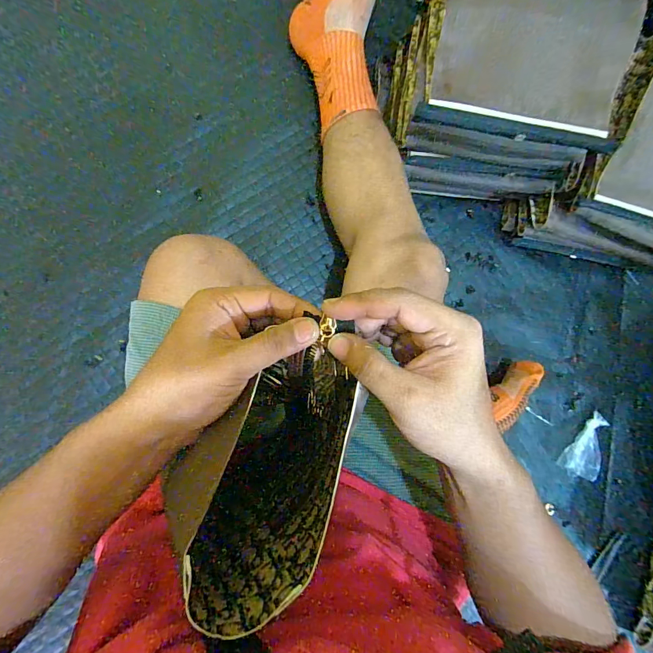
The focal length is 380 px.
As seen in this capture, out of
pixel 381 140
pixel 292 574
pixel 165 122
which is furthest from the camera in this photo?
pixel 165 122

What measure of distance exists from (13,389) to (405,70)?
0.76 meters

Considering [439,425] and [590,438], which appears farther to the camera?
[590,438]

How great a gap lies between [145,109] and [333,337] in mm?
561

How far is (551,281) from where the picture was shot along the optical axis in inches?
25.08

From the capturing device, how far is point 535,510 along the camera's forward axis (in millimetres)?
275

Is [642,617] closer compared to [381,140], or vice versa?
[381,140]

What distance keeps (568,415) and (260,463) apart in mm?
579

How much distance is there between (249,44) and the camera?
61.0cm

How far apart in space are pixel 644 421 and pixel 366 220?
602mm

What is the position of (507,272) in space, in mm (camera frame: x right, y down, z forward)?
(296, -88, 631)

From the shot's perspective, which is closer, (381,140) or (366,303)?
(366,303)

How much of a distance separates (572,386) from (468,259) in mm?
274

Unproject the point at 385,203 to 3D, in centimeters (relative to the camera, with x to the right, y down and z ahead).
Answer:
(7.6, -15.7, 49.1)

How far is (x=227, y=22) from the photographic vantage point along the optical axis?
1.952 feet

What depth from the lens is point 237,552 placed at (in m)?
0.24

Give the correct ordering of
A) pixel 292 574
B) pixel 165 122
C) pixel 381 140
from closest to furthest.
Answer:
pixel 292 574 < pixel 381 140 < pixel 165 122

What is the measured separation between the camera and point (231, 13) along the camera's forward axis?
59.1 centimetres

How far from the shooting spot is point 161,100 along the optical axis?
59.3cm

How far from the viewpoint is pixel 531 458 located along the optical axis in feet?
2.07

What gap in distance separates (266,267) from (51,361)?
339mm

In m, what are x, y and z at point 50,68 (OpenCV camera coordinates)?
(-0.382, -0.357, 0.532)

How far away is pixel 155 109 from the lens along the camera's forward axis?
59.1 centimetres
